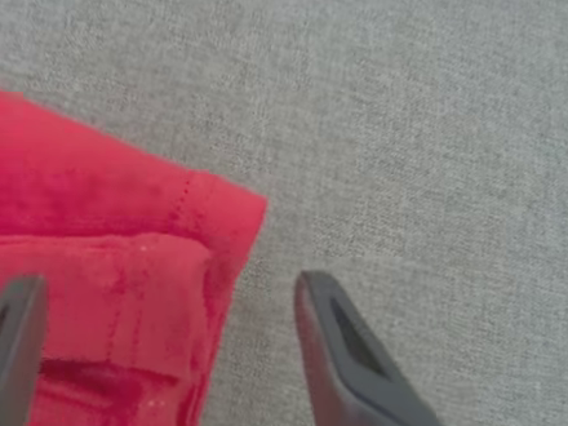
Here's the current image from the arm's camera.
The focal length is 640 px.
1. depth of pixel 421,209
In cm, please. Use a full sentence.
The depth of pixel 421,209 is 19 centimeters.
2. Q: distance between pixel 421,209 and pixel 162,38? In cm, please. Use a full sentence.
The distance from pixel 421,209 to pixel 162,38 is 9 centimeters.
3. How far off is pixel 185,80 from whoever took this picture? In cm, please. Use a full sentence.
The estimated depth of pixel 185,80 from the camera is 18 centimeters.
4. Distance, pixel 331,56 to pixel 501,174? In cm, please. Use a full sentence.
The 3D distance between pixel 331,56 and pixel 501,174 comes to 6 centimeters.
5. I'd like the distance from the camera to pixel 331,56. In cm, please. Use a full sentence.
In this image, the depth of pixel 331,56 is roughly 20 centimeters.
6. Find the depth of pixel 162,38. In cm, please. Use a full sentence.
The depth at pixel 162,38 is 18 centimeters.
